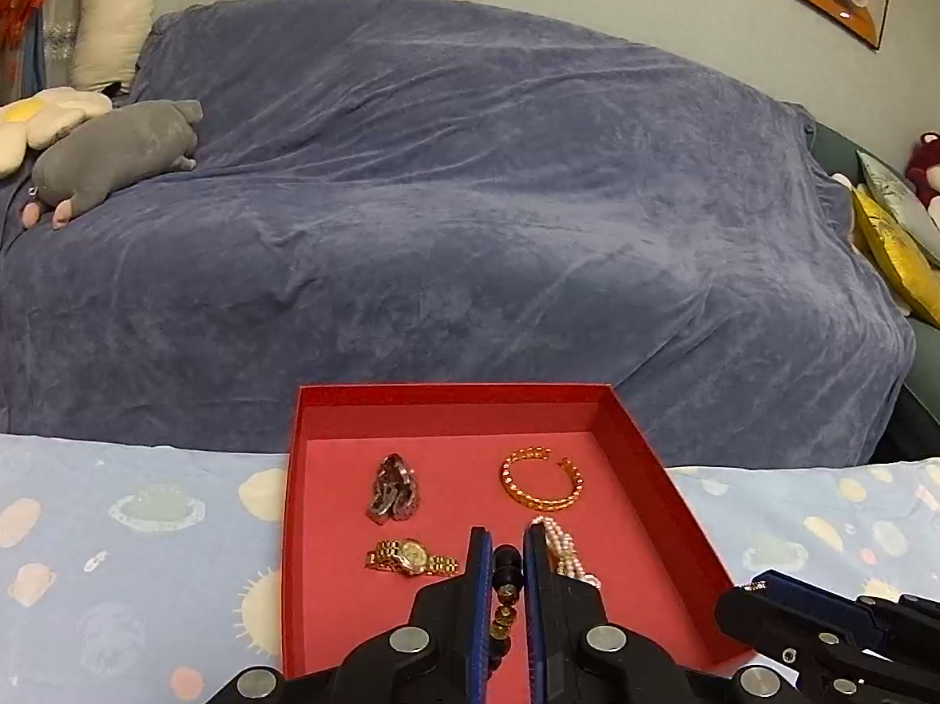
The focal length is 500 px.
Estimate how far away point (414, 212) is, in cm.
77.0
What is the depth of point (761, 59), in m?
1.172
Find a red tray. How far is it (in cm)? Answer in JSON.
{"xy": [635, 531], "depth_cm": 33.8}
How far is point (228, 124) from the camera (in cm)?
90.9
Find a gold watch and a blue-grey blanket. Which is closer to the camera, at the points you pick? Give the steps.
Gold watch: at (409, 556), depth ≈ 27.5 cm
Blue-grey blanket: at (426, 189), depth ≈ 87.4 cm
Comparison: 27.5 < 87.4
Closer: gold watch
